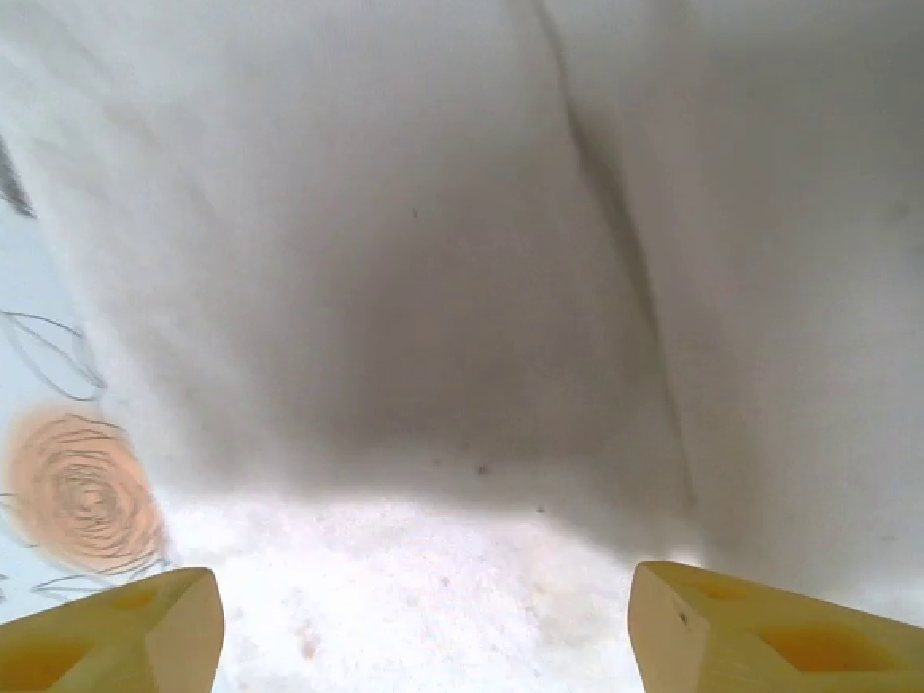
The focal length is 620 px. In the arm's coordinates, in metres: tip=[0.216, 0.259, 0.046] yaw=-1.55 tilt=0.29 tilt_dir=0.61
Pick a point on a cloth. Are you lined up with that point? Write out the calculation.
Cloth: at (377, 305)
Going straight down, the gripper lands at: (451, 500)
Offset right in the picture ≈ -0.014 m
Offset up in the picture ≈ 0.040 m
Picture right, in the arm's axes = (cos(yaw), sin(yaw)) = (cos(-1.55), sin(-1.55)) = (0.021, -1.000)
Picture up, in the arm's axes = (-sin(yaw), cos(yaw)) = (1.000, 0.021)
Move = offset right × picture right + offset up × picture up = -0.014 × (0.021, -1.000) + 0.040 × (1.000, 0.021) = (0.040, 0.015) m
Goal = tip + move = (0.216, 0.259) + (0.040, 0.015) = (0.256, 0.274) m
Length of the move = √(0.040² + 0.015²) = 0.043 m
Lined up (within 0.02 m)? 0.043 ≥ 0.02, so no
